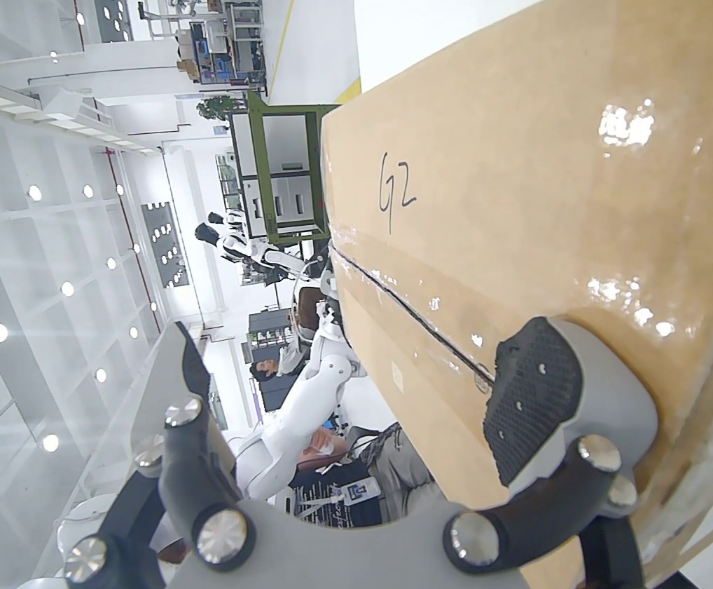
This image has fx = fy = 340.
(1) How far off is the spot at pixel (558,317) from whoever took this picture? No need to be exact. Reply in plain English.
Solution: Roughly 4 in.
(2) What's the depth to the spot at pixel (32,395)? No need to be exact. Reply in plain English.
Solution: The camera is 159 in from the spot at pixel (32,395).
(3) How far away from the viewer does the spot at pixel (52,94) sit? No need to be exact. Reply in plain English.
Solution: 178 in.
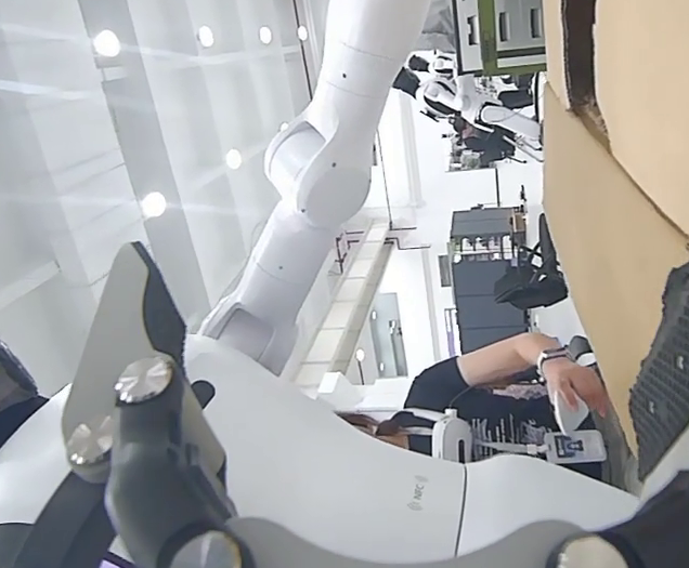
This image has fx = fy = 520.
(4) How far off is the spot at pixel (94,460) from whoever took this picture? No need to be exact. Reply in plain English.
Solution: Roughly 3 in.
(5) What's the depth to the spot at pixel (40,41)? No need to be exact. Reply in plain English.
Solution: The camera is 174 in from the spot at pixel (40,41).
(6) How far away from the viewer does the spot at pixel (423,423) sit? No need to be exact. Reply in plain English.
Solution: 46 in.
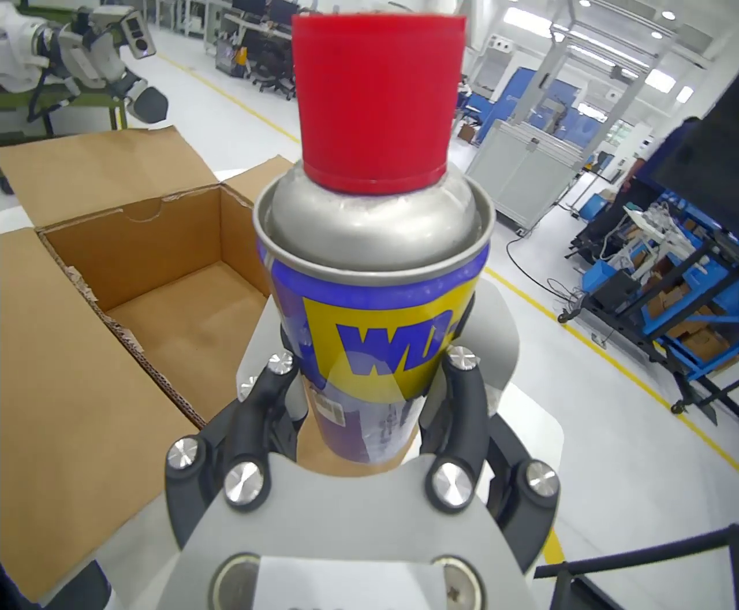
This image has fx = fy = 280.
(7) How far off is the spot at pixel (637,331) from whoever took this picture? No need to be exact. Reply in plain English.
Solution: Roughly 80 in.
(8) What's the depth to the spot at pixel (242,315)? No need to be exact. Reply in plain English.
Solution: The camera is 18 in from the spot at pixel (242,315).
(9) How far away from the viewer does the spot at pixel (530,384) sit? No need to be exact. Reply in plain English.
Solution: 60 in.
